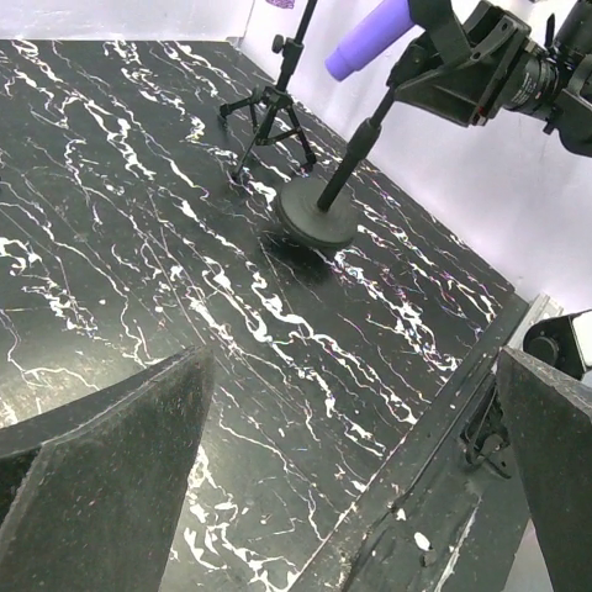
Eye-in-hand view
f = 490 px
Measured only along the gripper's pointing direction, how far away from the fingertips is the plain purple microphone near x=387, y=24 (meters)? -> Approx. 0.373 m.
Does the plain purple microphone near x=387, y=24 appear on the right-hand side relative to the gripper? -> yes
